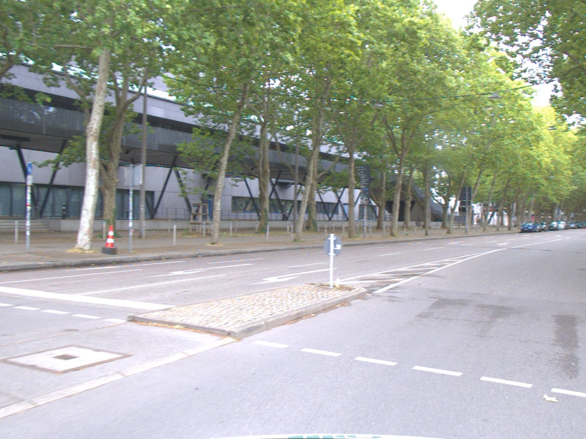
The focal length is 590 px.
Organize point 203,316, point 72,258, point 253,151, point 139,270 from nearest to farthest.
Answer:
point 203,316 < point 139,270 < point 72,258 < point 253,151

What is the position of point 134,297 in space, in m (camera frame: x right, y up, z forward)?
(-2.90, -1.36, 10.95)

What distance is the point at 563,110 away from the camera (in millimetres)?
41241

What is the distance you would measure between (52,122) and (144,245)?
12634 mm

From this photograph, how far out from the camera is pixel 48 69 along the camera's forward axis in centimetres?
2011

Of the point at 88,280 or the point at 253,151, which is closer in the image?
the point at 88,280

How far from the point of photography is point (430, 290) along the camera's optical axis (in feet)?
41.4

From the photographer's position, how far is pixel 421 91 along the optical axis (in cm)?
3702

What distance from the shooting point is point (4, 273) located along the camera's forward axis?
52.5 ft

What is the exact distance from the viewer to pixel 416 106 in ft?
131

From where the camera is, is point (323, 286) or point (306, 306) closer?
point (306, 306)

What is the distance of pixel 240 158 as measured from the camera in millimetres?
42607

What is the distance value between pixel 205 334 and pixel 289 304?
235 centimetres

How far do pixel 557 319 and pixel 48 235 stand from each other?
2956 centimetres

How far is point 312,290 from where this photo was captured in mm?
11123

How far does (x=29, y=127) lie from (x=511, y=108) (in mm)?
43858

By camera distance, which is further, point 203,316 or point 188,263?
point 188,263

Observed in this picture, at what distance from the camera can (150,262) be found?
2009cm

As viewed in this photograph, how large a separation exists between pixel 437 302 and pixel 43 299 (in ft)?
23.5

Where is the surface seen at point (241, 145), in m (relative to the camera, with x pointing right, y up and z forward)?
(-3.49, 4.86, 40.63)

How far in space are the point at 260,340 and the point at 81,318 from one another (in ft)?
9.25

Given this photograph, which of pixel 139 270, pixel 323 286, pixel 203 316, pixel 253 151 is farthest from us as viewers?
pixel 253 151

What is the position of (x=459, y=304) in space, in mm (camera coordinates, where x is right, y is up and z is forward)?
(3023, -1483, 10718)
